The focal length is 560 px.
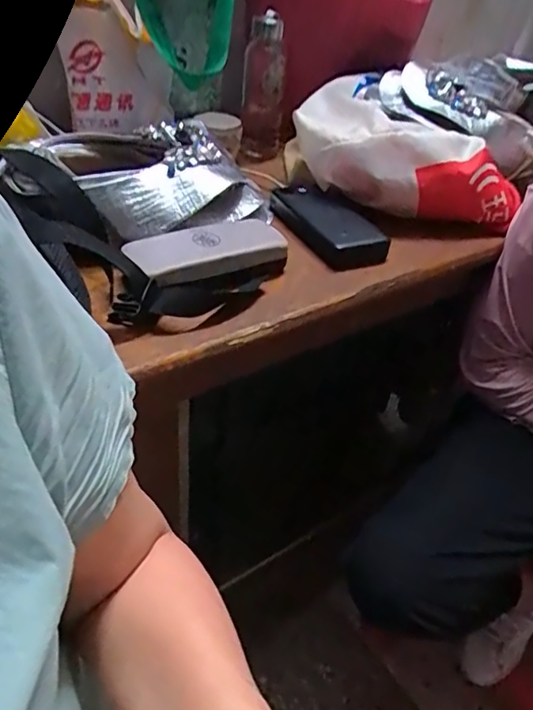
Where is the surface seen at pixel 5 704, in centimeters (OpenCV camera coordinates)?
(-8.1, 10.9, 17.4)

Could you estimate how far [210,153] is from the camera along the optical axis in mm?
571

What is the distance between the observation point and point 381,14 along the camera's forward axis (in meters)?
0.716

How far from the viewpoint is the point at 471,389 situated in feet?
2.427

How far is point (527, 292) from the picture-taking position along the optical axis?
0.637 metres

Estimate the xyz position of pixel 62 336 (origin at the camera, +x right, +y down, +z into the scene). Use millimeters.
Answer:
(-88, -8, 241)

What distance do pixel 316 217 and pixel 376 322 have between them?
137 millimetres

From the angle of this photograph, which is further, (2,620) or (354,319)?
(354,319)

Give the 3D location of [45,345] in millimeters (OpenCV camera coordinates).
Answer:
(-90, -4, 229)

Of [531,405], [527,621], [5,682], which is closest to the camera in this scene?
[5,682]

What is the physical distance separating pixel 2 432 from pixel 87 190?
37.9 cm

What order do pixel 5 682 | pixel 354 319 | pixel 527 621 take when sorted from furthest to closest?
pixel 527 621 > pixel 354 319 > pixel 5 682

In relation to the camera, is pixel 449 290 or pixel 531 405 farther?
pixel 531 405

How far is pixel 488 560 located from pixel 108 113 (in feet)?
2.147

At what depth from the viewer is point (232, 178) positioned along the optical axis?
56.5 centimetres

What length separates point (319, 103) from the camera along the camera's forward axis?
0.662 metres

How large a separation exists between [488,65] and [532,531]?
57.9cm

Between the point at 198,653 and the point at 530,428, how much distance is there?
0.580 metres

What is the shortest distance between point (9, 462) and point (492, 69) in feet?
2.520

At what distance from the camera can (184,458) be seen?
22.88 inches

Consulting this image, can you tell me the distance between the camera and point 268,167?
0.789 meters

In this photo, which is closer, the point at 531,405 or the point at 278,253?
the point at 278,253

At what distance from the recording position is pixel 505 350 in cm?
70.4
